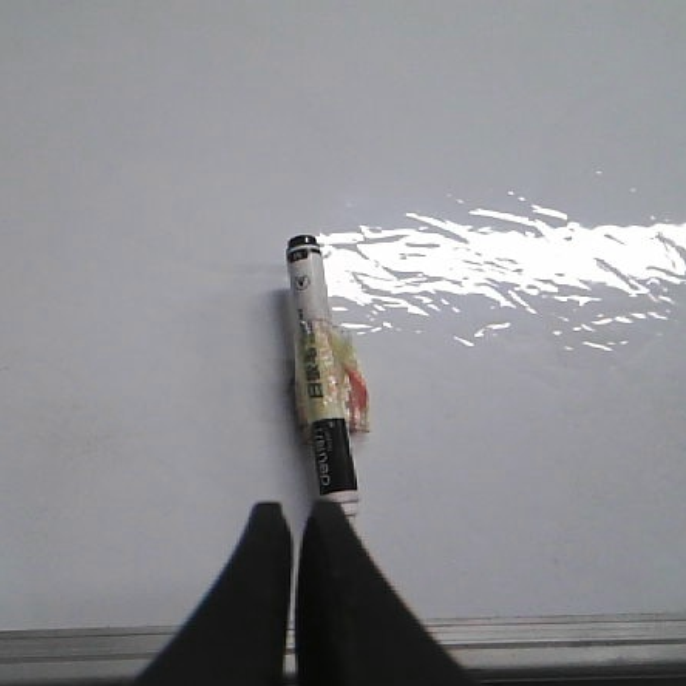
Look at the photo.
Does the whiteboard at (33,232) lie on the left-hand or right-hand side of the gripper?
left

What advance is still needed to bring the fingertips level with the white marker at (322,371)? (in inches)
7.0 inches

L/R offset to the white marker at (322,371) from the tips? (in inches)
right: 0.5 inches

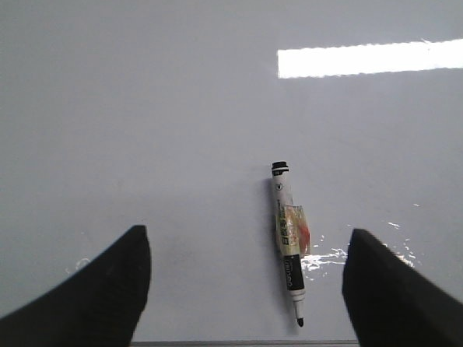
Does the uncapped black marker at (290,237) lie on the left-hand or right-hand side of the gripper?
right

What advance is still needed to bring the fingertips level with the whiteboard at (156,90)? (in inches)
11.3 inches

L/R offset to the whiteboard at (156,90) from the tips? (in inches)
left: 3.6 inches

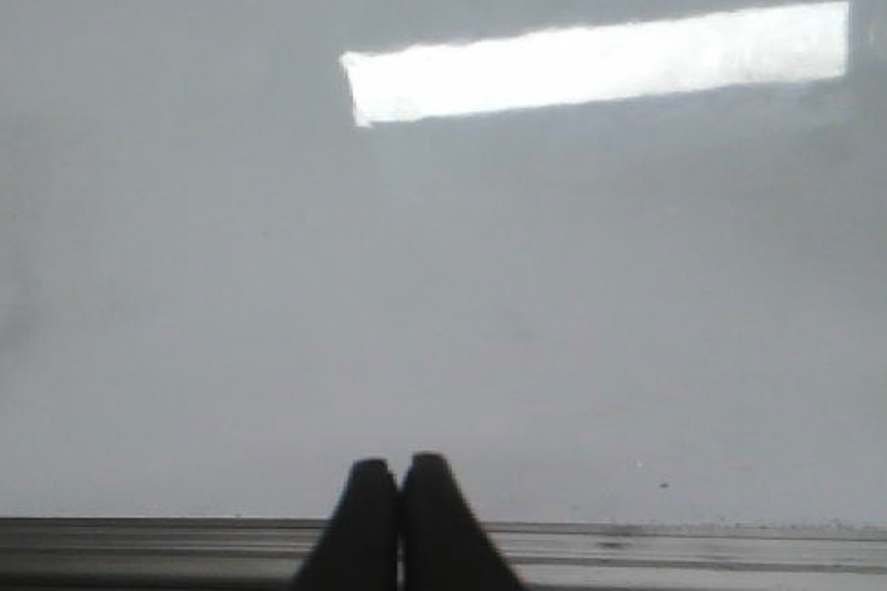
Does the rail at (721,553) lie on the left-hand or right-hand side of the gripper?
right

What advance is still needed to bring the fingertips level with the whiteboard at (83,225)? (in inches)
7.8 inches

L/R offset to the whiteboard at (83,225) from the tips? (in inches)
left: 4.2 inches

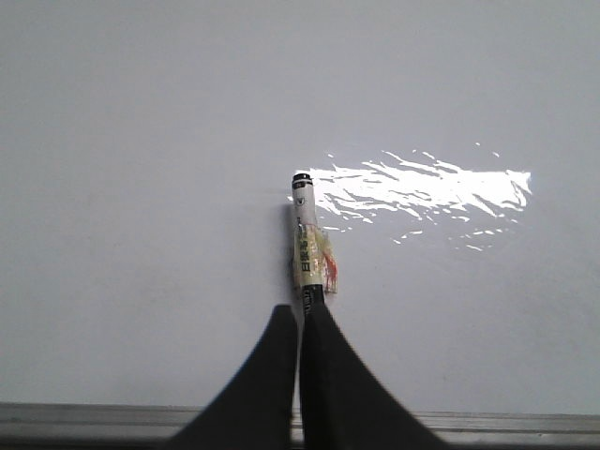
What advance is still needed to bring the fingertips level with the marker at (308,239)? (in inches)
7.2 inches

L/R offset to the marker at (308,239) from the tips? (in inches)
right: 0.3 inches

